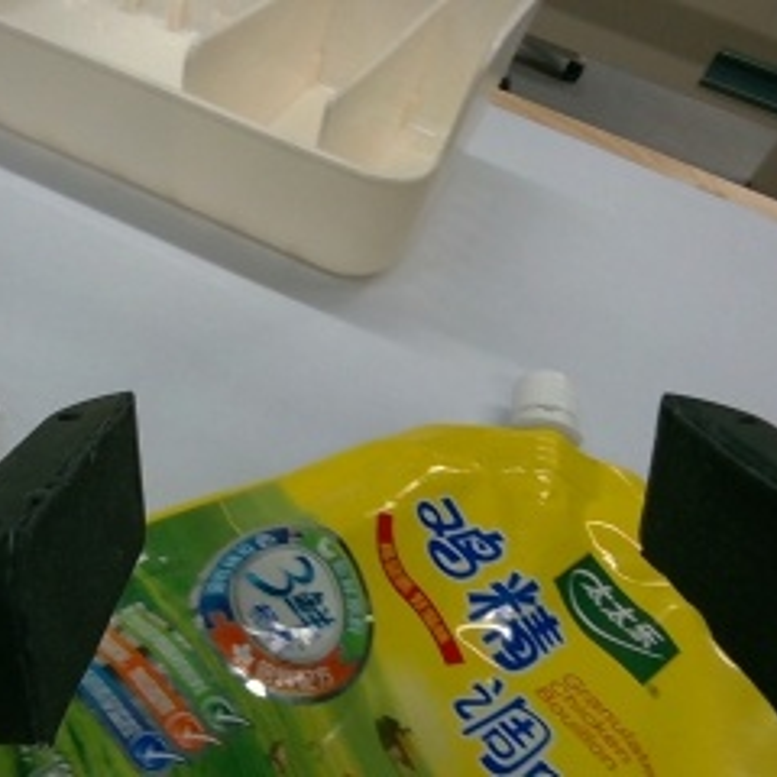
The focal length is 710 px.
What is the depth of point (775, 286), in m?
0.317
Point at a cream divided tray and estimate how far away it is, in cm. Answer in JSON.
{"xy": [280, 111], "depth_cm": 31.2}
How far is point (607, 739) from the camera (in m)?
0.155
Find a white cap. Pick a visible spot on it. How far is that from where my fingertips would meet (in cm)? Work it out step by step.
Where the fingertips would meet: at (387, 428), depth ≈ 11.2 cm
White cap: at (545, 396), depth ≈ 20.9 cm
Ahead = object depth - fingertip depth = 20.9 - 11.2 = 9.7 cm
Right of the fingertips ≈ 5.5 cm
Down from the fingertips ≈ -0.4 cm
Total distance = √(ahead² + right² + down²) = √(9.7² + 5.5² + (-0.4)²) = 11.2 cm
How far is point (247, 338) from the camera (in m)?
0.226
